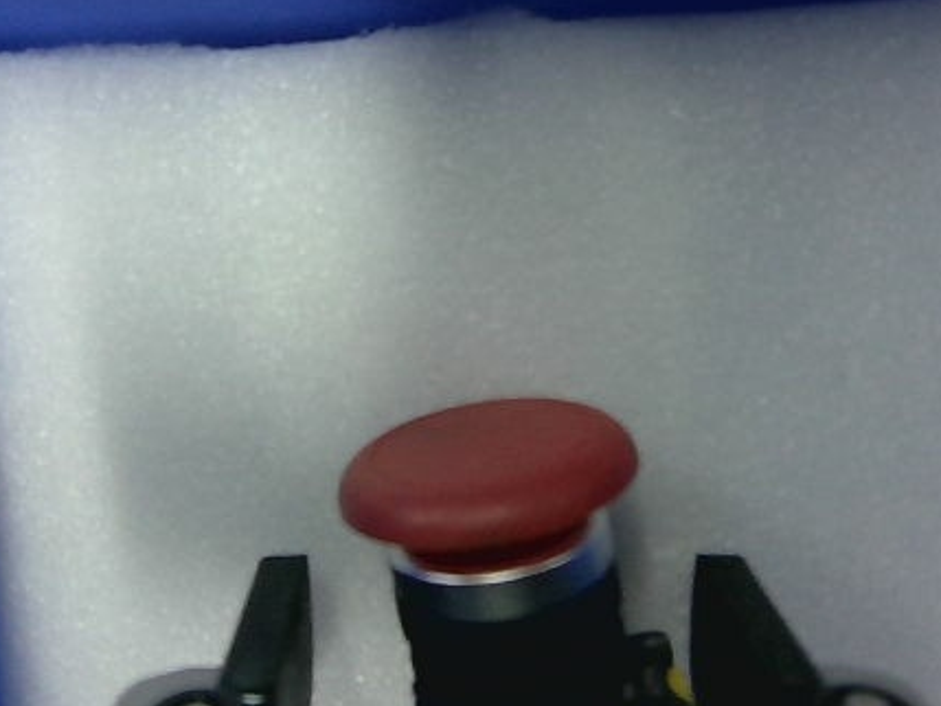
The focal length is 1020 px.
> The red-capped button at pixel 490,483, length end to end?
3.6 centimeters.
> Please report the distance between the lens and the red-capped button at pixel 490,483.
11.7 centimeters.
